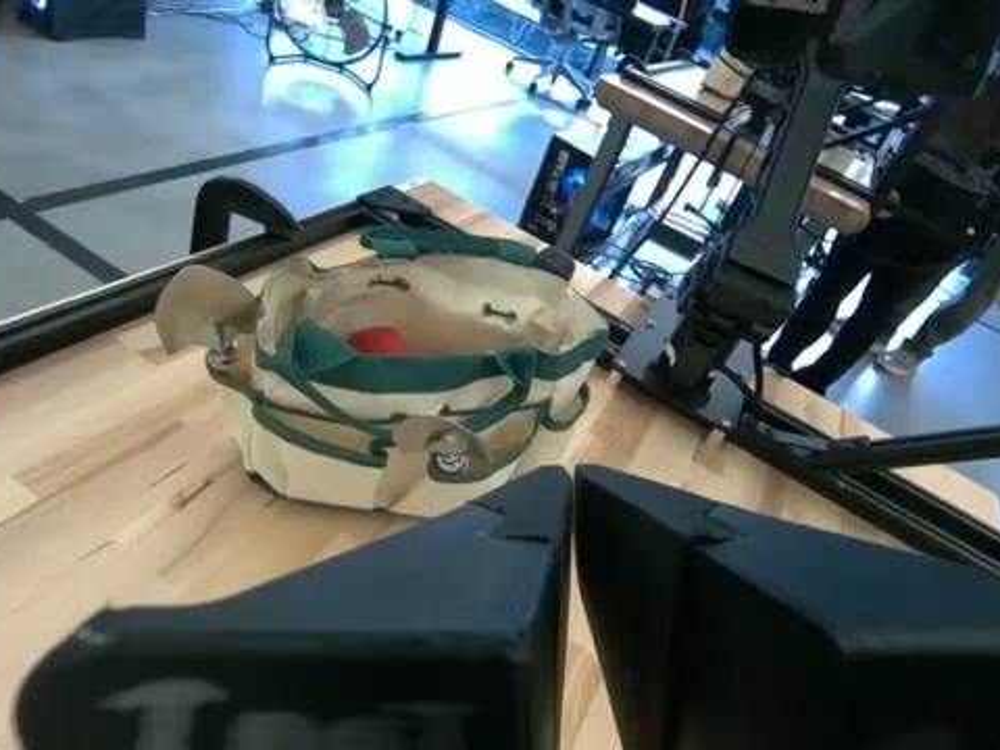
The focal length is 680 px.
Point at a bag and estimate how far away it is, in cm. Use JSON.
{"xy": [396, 434], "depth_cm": 34.7}
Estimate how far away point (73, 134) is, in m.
2.257
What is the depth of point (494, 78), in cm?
452.5
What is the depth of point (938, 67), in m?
0.282
